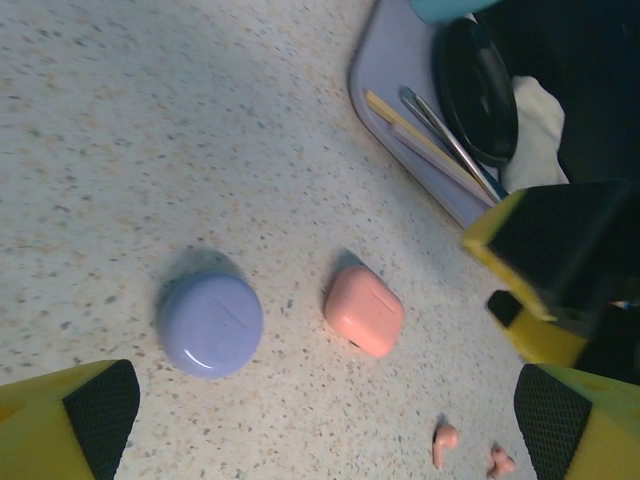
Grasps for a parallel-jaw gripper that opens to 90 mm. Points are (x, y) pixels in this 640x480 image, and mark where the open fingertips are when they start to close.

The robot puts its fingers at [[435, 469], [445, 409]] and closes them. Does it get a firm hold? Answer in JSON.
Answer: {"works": true}

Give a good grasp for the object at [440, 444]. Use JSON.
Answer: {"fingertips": [[434, 404], [451, 468]]}

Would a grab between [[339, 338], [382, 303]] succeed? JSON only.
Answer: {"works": false, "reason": "too_narrow"}

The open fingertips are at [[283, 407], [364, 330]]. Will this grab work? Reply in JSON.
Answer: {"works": false, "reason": "finger_hits_object"}

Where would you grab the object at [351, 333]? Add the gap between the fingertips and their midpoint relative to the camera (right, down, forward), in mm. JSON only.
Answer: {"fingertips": [[336, 362], [380, 273]], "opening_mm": 71, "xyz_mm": [26, 50, 256]}

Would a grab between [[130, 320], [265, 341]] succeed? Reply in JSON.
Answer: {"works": true}

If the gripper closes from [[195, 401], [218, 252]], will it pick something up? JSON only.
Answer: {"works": true}

